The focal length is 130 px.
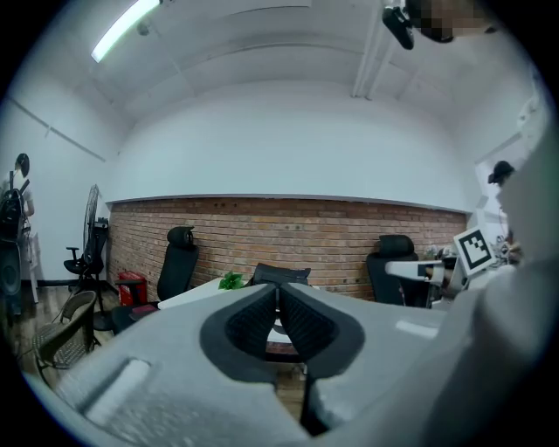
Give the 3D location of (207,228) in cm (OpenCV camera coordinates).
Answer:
(-62.6, 6.6, 107.8)

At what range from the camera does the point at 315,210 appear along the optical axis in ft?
3.370

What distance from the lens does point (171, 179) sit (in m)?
1.052

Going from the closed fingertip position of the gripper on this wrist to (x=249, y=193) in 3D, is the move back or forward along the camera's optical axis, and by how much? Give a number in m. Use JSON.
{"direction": "forward", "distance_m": 0.840}

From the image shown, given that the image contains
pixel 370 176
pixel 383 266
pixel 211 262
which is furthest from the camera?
pixel 211 262

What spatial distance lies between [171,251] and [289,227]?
1.028 metres

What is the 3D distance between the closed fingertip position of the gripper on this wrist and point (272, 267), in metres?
0.628

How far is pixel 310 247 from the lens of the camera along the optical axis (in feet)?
3.223

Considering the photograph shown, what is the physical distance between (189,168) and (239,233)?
776 mm

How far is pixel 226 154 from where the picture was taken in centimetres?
103.1

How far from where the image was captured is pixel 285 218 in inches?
40.82

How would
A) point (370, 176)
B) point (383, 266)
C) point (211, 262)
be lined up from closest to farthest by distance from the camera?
point (383, 266) < point (370, 176) < point (211, 262)

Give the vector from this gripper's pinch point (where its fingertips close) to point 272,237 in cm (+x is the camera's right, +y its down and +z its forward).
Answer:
(-6.0, 7.3, 91.0)

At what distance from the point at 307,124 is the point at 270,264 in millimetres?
1252

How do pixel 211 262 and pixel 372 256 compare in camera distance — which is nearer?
pixel 372 256

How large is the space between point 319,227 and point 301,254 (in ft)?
0.821

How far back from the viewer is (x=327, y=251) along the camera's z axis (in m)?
0.965

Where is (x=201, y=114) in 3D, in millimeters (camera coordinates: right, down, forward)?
(-918, -1262, 1179)

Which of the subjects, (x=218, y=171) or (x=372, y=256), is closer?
(x=372, y=256)

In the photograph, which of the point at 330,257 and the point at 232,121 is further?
the point at 232,121

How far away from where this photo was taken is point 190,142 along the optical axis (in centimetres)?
110.8

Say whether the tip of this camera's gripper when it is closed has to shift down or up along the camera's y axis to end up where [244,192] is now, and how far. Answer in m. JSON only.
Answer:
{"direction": "up", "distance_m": 0.265}

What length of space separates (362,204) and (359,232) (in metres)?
0.242

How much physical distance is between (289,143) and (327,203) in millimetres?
591

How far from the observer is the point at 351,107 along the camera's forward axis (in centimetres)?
104.1

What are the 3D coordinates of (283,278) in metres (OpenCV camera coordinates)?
(0.024, 0.286, 0.626)

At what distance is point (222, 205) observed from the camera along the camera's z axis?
1102mm
